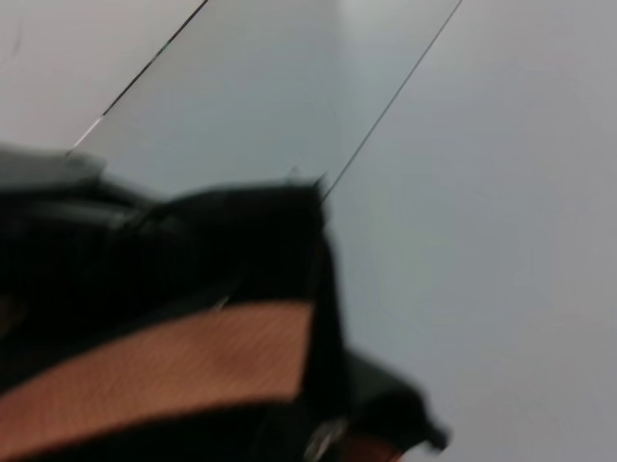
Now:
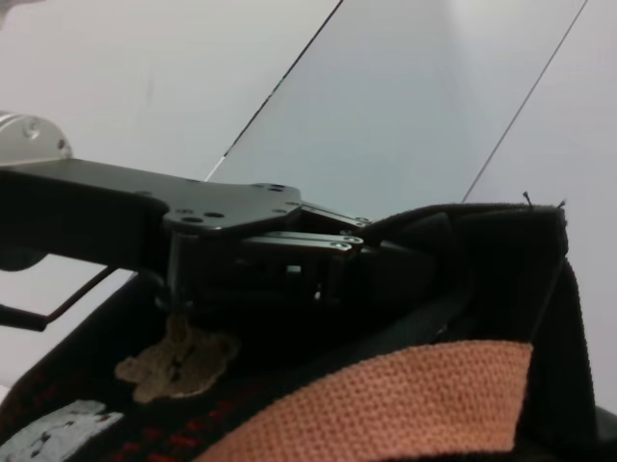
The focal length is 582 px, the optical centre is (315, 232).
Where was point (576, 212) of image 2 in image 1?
[437, 201]
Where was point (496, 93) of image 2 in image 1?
[377, 84]
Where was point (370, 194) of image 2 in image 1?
[252, 173]
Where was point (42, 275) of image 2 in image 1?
out of view
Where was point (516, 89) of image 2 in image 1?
[394, 81]
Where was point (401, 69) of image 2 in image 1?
[290, 51]
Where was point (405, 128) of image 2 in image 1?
[290, 110]
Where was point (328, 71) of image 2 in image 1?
[217, 45]
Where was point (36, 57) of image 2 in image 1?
out of view
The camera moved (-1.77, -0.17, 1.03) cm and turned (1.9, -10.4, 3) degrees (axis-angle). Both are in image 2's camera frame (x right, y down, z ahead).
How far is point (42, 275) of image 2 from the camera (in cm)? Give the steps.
Match in image 1: out of view, so can't triangulate
Depth ≈ 80.8 cm
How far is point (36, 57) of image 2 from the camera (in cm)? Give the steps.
Match in image 1: out of view, so can't triangulate
Depth ≈ 71.8 cm
